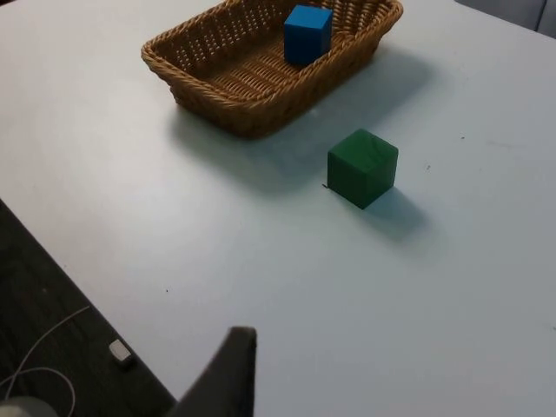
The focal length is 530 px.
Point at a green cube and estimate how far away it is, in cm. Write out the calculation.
Position in the image: (363, 160)
Edge pixels: (343, 196), (380, 138)
Apparent size = √((380 - 343)² + (196 - 138)²) = 69 px
Real size ≈ 6.7 cm
Distance = focal length · real size / apparent size = 530 · 6.7 / 69 = 51.5 cm
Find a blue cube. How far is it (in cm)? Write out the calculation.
Position in the image: (307, 28)
Edge pixels: (284, 34), (330, 36)
Apparent size = √((330 - 284)² + (36 - 34)²) = 46 px
Real size ≈ 5.8 cm
Distance = focal length · real size / apparent size = 530 · 5.8 / 46 = 66.8 cm
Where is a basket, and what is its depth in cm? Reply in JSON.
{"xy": [221, 62], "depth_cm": 69.6}
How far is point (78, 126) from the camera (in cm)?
63.3
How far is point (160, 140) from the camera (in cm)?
61.0
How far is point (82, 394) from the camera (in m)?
1.24
